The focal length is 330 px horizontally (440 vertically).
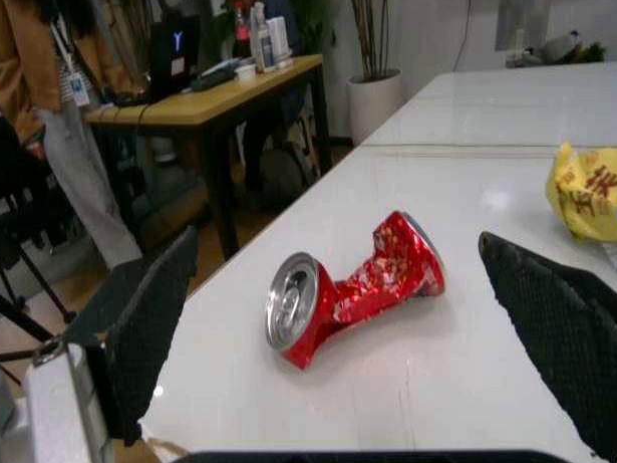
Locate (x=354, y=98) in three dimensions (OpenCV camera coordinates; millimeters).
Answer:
(322, -692, 2256)

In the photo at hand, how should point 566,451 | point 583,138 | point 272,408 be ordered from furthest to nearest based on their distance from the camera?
point 583,138
point 272,408
point 566,451

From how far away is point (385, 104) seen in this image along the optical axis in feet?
7.209

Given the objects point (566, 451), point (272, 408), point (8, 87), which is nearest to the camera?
point (566, 451)

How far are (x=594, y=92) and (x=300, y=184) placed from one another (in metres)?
1.571

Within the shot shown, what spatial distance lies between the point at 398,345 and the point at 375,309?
23 millimetres

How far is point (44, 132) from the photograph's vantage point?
152.3 centimetres

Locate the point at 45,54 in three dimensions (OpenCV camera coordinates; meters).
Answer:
(-1.195, -0.601, 1.436)

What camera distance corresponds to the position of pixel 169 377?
234 millimetres

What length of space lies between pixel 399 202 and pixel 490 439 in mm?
214

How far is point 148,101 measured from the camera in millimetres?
1465

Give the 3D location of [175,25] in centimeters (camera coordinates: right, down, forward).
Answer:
(-60.5, -69.9, 144.7)

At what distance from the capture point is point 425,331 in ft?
0.730

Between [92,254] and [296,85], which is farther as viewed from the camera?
[92,254]

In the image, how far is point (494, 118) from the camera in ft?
1.589

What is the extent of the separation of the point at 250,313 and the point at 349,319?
0.091 meters

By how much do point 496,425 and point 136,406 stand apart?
0.571ft

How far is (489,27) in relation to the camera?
203.3cm

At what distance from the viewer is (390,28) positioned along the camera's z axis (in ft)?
7.842

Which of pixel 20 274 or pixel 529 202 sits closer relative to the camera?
pixel 529 202

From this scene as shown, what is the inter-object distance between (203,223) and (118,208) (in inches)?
23.79

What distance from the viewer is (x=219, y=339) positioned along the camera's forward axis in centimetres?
25.2

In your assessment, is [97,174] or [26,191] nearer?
[97,174]
